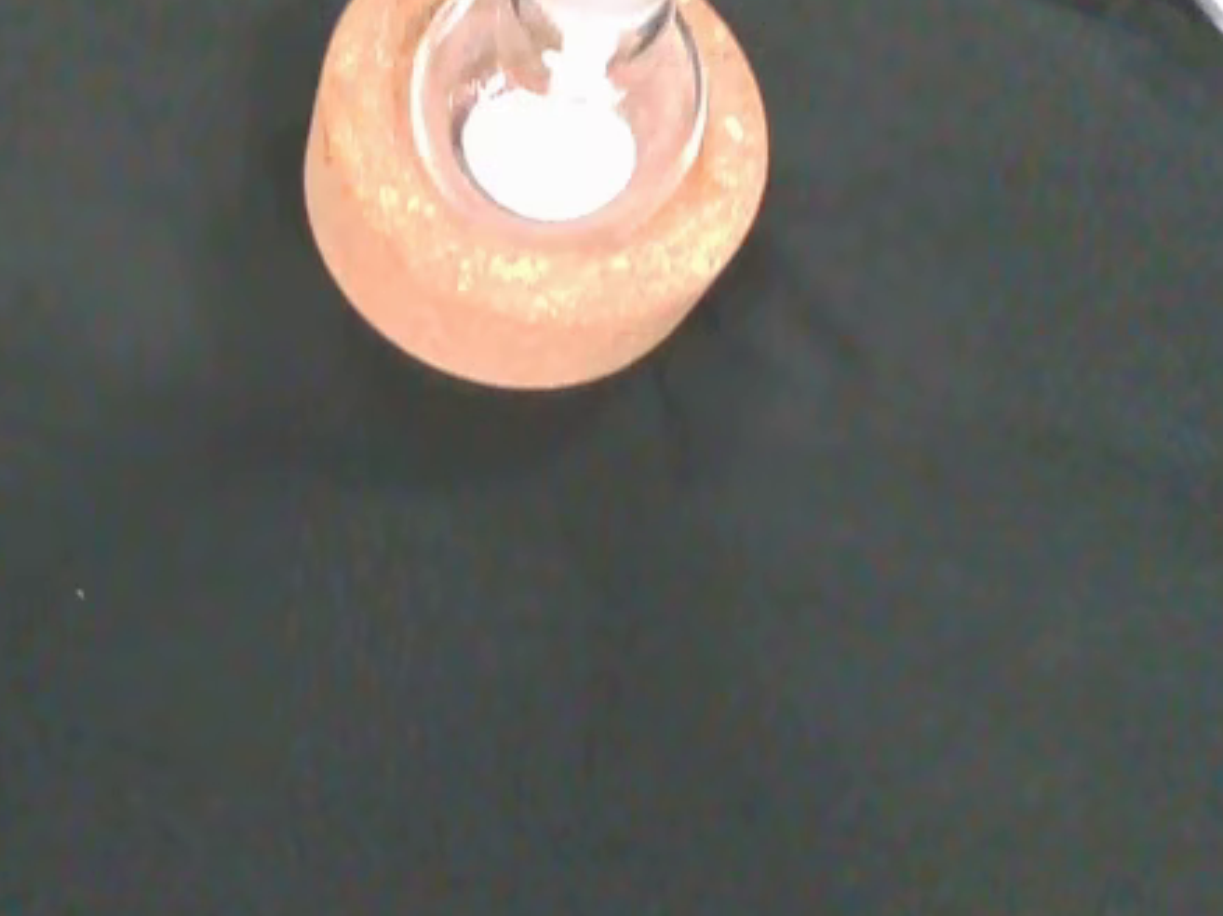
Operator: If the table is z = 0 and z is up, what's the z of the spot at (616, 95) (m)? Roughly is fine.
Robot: It's 0.04 m up.
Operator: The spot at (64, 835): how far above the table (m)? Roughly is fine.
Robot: It's 0.00 m up.
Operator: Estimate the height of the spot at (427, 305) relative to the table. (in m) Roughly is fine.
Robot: Its height is 0.02 m.
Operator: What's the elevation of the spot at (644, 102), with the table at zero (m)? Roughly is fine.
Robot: It's 0.04 m up.
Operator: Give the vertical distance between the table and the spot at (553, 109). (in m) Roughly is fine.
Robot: It's 0.04 m up.
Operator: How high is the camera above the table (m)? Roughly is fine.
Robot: The camera is at 0.28 m.
